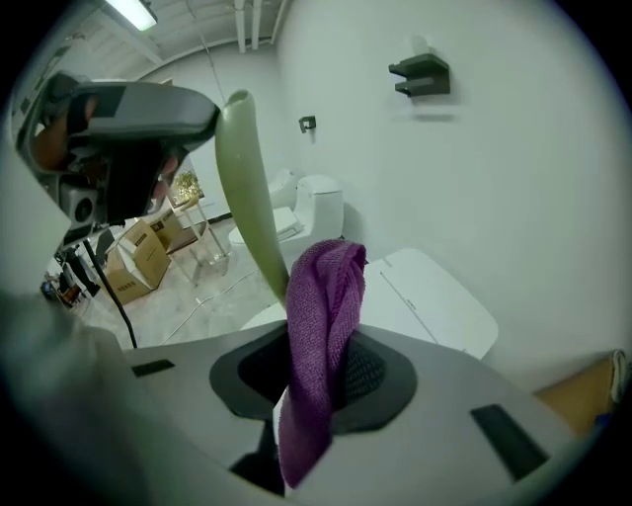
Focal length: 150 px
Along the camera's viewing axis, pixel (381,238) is 78.6 cm out.
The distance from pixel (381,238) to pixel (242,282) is 104.6 cm.
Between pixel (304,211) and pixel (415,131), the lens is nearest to pixel (415,131).
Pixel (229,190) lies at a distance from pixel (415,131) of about 59.9 cm.
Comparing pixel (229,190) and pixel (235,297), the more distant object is pixel (235,297).
